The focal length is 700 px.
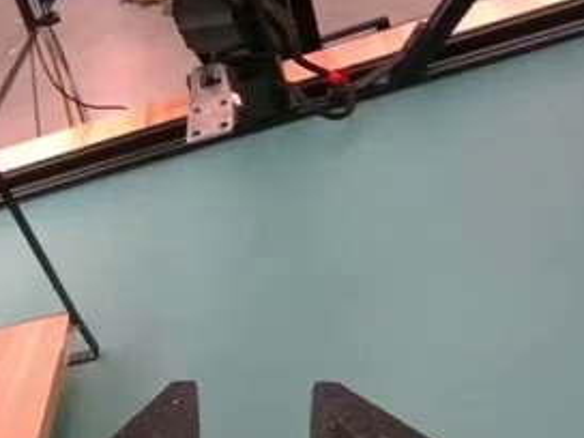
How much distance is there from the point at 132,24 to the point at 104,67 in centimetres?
51.5

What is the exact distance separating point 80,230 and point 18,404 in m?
0.263

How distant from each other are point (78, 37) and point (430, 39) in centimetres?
367.3

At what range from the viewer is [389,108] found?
0.697 m

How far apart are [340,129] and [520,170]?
0.182 m

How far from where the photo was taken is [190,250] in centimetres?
59.5

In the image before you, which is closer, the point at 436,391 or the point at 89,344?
the point at 436,391

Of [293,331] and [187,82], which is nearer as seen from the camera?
[293,331]

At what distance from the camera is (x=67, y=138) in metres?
0.837

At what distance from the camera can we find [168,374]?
0.479 m

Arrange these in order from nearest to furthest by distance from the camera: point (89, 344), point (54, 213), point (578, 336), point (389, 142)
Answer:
1. point (578, 336)
2. point (89, 344)
3. point (389, 142)
4. point (54, 213)

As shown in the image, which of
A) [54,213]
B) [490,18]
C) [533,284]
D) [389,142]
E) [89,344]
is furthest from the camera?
[490,18]

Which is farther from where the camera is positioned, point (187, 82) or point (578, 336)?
point (187, 82)

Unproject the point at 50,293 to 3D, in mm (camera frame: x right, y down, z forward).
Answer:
(-214, 65, 590)

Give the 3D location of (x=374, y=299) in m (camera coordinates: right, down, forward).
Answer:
(0.056, 0.057, 0.495)

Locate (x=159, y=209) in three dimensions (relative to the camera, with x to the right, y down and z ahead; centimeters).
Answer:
(-12.7, -0.9, 65.9)

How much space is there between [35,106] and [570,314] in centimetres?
327.9

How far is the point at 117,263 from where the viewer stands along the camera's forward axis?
604mm

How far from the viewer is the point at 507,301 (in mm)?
465

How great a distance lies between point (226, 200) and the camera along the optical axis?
2.100ft

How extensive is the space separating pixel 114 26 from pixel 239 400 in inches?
151.41

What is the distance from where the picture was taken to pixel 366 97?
72.5 centimetres

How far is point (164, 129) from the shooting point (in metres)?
0.773
